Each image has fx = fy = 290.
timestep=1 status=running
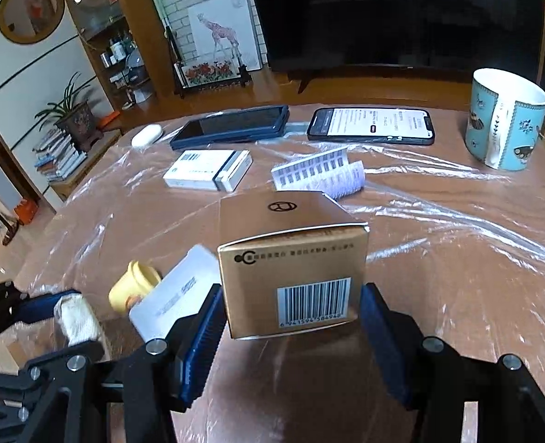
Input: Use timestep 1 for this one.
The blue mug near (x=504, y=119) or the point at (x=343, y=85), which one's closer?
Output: the blue mug near (x=504, y=119)
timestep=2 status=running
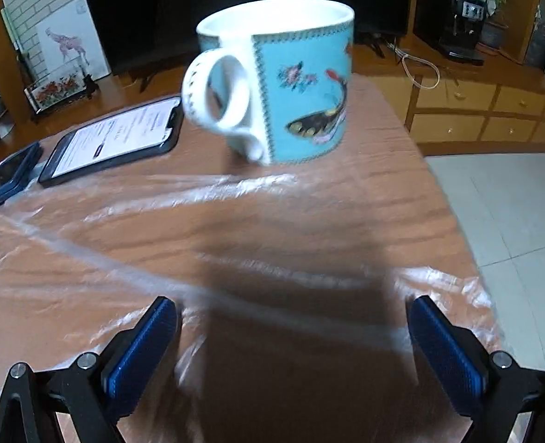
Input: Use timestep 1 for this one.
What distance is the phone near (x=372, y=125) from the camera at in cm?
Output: 29.4 cm
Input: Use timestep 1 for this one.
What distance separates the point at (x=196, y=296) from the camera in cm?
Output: 18.5 cm
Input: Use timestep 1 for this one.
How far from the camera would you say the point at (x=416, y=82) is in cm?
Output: 100.3 cm
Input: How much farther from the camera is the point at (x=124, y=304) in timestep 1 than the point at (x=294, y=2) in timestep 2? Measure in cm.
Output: 6.6 cm
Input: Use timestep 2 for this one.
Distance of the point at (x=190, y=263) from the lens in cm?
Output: 13.4 cm
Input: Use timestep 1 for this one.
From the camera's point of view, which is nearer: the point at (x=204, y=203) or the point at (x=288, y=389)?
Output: the point at (x=288, y=389)
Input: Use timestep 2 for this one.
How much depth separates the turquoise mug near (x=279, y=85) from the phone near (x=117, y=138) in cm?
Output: 7.7 cm
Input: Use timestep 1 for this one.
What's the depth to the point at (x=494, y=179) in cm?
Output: 21.0 cm
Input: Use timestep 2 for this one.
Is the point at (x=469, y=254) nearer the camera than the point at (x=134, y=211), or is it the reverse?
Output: the point at (x=469, y=254)
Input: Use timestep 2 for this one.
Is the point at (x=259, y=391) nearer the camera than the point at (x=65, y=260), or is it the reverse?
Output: the point at (x=259, y=391)
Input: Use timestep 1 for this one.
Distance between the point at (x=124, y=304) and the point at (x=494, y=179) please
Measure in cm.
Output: 34.8 cm
